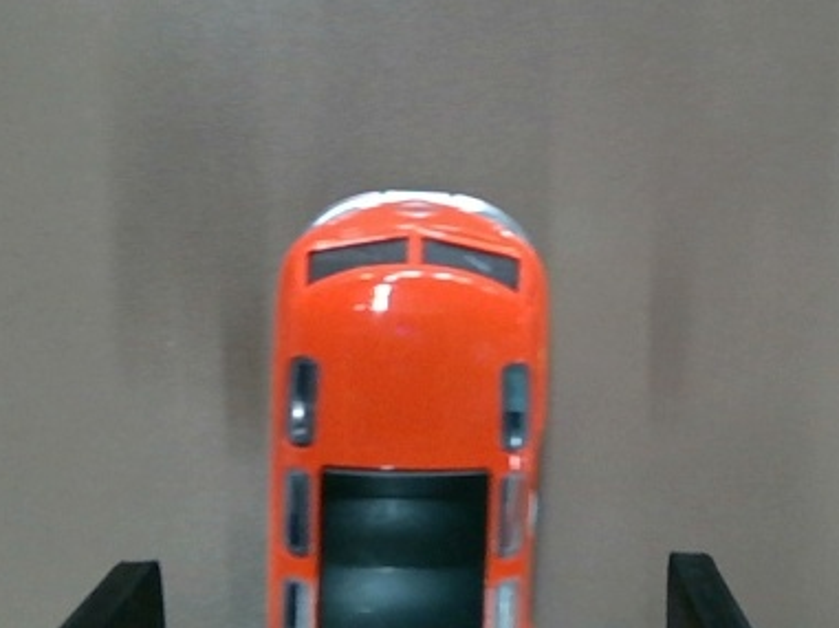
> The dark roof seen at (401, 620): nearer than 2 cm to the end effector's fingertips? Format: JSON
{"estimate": false}
